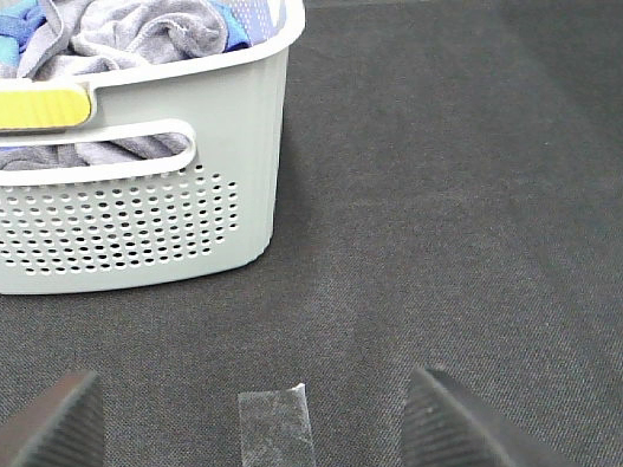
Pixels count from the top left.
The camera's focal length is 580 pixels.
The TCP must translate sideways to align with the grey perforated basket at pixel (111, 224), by 3.4 inches to the left.
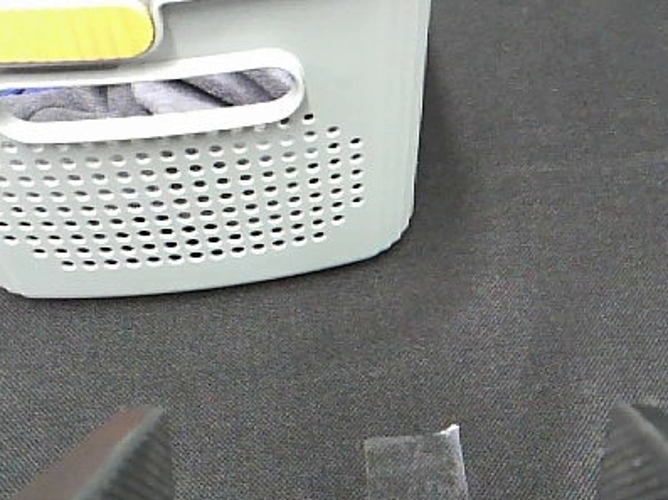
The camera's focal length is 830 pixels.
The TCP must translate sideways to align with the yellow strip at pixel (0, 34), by 5.1 inches to the left.
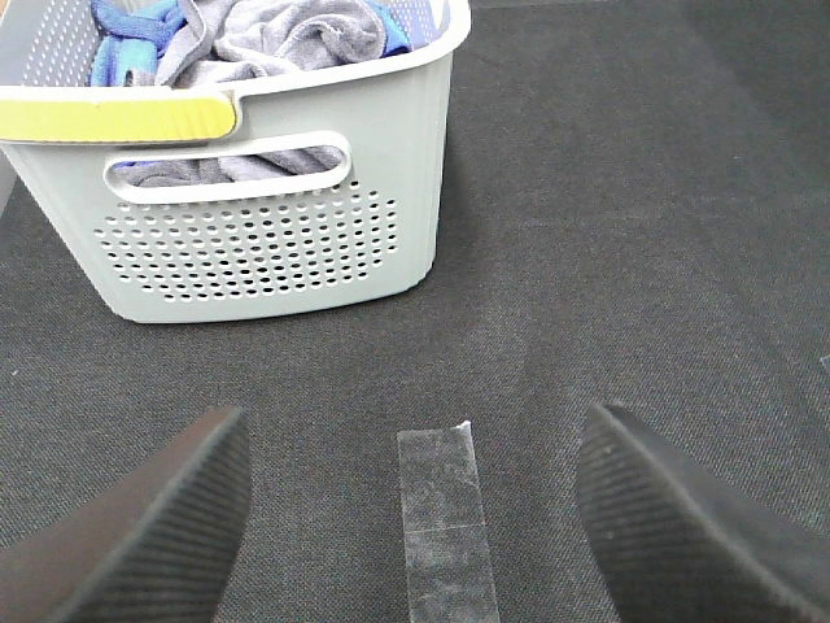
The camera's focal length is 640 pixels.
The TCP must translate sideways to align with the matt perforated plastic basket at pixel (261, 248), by 3.3 inches to the left.
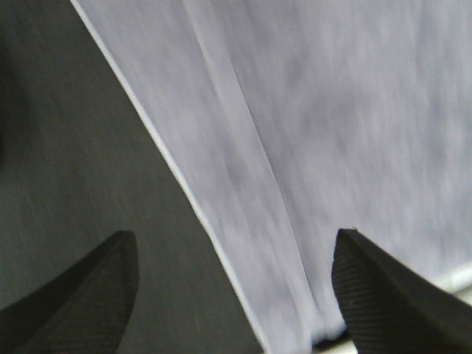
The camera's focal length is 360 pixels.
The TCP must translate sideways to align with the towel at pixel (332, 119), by 3.2 inches to the right.
